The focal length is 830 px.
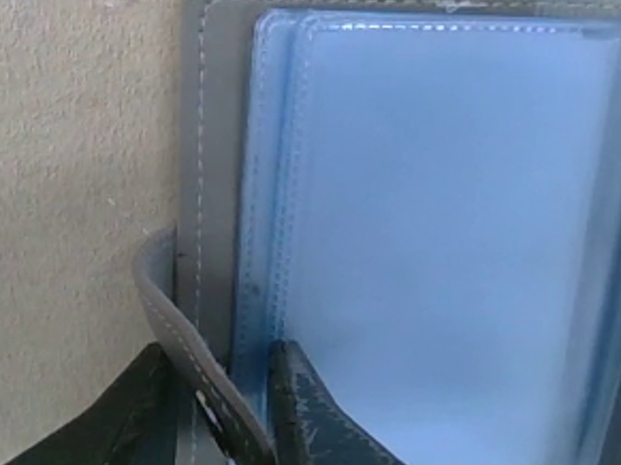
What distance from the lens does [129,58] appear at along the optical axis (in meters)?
0.133

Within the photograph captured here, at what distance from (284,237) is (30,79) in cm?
4.9

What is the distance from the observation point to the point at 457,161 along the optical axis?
5.59 inches

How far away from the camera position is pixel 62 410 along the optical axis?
0.504ft

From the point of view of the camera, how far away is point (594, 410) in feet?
0.543

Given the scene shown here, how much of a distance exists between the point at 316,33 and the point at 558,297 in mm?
66

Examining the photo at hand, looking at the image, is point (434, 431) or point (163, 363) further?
point (434, 431)

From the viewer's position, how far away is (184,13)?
0.435ft

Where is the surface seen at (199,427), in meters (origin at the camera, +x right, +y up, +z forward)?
(-0.021, -0.037, 0.158)

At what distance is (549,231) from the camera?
5.88 inches

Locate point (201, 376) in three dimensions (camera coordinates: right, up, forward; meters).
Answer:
(-0.017, -0.023, 0.131)

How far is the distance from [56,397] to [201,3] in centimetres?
7.7

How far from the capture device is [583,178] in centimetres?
14.7

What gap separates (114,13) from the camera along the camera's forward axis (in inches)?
5.14

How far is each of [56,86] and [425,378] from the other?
0.274 ft

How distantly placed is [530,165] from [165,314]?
67 mm

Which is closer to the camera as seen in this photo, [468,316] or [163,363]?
[163,363]

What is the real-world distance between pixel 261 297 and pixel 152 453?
0.048m

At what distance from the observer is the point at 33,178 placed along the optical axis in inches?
5.40

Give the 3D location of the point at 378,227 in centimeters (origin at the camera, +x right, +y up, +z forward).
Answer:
(1.2, 0.1, 14.3)
